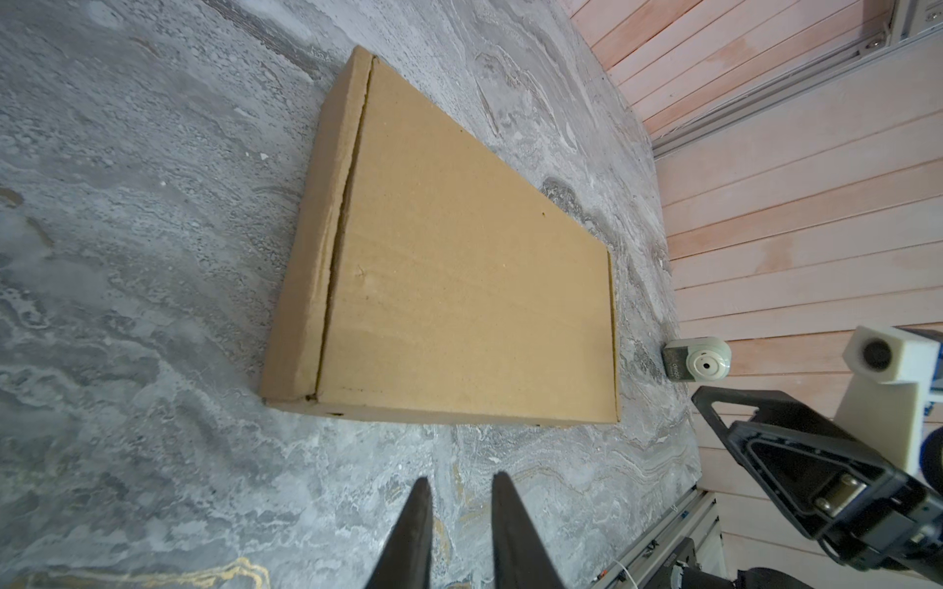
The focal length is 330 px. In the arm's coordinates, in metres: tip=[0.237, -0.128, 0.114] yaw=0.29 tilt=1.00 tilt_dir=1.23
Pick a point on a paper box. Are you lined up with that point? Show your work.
Paper box: at (459, 265)
Where the gripper would land, going straight down: (318, 457)
Offset right in the image ≈ 0.047 m
Offset up in the image ≈ 0.094 m
Image right, in the arm's axes = (cos(yaw), sin(yaw)) = (cos(0.29), sin(0.29)) = (0.958, 0.286)
Image up, in the arm's axes = (-sin(yaw), cos(yaw)) = (-0.286, 0.958)
Move = offset right × image right + offset up × image up = 0.047 × (0.958, 0.286) + 0.094 × (-0.286, 0.958) = (0.018, 0.103) m
Goal = tip + move = (0.237, -0.128) + (0.018, 0.103) = (0.255, -0.025) m
Distance to move = √(0.018² + 0.103²) = 0.105 m
Lined up (within 0.02 m)? 0.105 ≥ 0.02, so no
